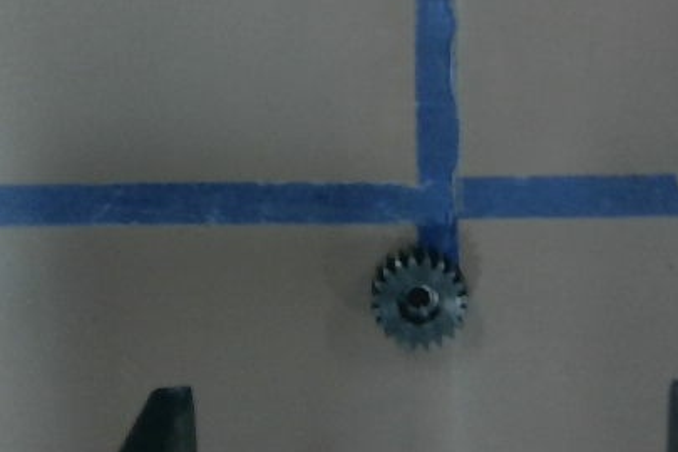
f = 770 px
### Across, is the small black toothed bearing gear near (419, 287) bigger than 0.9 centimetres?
Yes.

